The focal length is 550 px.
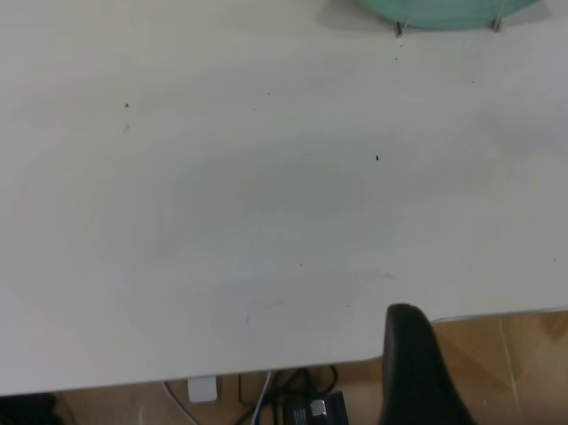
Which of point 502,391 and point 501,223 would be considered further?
point 502,391

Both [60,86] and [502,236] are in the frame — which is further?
[60,86]

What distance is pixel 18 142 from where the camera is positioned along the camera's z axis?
471 mm

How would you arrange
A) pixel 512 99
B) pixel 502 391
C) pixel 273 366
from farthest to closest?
pixel 502 391 > pixel 512 99 > pixel 273 366

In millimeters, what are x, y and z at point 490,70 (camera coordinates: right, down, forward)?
(175, -120, 469)

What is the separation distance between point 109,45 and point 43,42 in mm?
60

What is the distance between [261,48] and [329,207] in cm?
15.9

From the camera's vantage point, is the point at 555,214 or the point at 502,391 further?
the point at 502,391

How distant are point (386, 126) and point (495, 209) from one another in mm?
110

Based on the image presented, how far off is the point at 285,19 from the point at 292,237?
20.3 centimetres

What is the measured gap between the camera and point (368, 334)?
409mm

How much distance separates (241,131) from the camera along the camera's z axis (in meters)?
0.465

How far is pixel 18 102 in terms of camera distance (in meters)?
0.483

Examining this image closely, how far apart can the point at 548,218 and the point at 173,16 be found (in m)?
0.363

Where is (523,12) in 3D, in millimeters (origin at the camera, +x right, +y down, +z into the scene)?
(209, -175, 483)

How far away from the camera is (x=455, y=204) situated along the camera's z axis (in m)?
0.436

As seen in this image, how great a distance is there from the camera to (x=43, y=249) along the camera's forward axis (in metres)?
0.442

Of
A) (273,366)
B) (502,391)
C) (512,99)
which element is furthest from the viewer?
(502,391)

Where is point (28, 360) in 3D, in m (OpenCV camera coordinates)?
(-0.192, 0.111, 0.416)

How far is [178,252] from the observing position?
436mm

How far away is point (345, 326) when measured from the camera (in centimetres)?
41.2

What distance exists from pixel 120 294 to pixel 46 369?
0.075m

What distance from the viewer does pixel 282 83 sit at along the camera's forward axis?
0.476 metres
